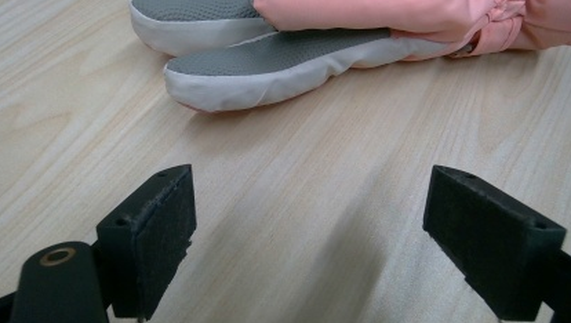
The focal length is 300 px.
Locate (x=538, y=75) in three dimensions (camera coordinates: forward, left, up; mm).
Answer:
(162, -137, 47)

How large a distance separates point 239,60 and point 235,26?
0.019 m

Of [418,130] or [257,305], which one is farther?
[418,130]

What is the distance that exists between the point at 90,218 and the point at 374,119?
13.0 cm

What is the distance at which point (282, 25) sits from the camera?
0.121m

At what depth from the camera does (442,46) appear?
0.467ft

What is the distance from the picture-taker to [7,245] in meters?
0.111

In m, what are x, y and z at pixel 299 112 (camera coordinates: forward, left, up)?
(0.142, -0.007, 0.023)

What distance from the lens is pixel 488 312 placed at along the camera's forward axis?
4.39 inches

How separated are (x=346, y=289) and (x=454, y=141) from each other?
0.086 metres

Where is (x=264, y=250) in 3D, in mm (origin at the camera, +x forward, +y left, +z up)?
(116, 8, -35)

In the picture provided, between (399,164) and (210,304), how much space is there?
97 mm

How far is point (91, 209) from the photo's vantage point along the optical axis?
118mm

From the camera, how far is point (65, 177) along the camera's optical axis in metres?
0.123

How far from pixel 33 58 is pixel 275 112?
122 mm

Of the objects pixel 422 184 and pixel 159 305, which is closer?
pixel 159 305

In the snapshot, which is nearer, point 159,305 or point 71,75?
point 159,305

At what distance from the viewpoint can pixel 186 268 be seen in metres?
0.112

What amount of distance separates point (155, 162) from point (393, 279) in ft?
0.355

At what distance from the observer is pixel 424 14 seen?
0.124m

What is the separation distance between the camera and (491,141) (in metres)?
0.142
